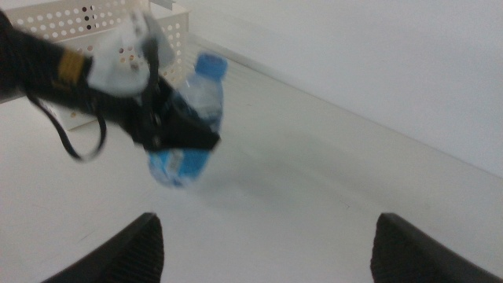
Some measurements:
How far left or right should I steer the arm to line up with the blue cap seen at 212,63 in millimeters? Roughly is fine. Spell it out. -> Forty-four millimetres to the left
Given the gripper's current pointing direction, how far ahead of the fingertips is the blue cap seen at 212,63 in millimeters? Roughly is fine. Spell it out. -> Two hundred forty-six millimetres
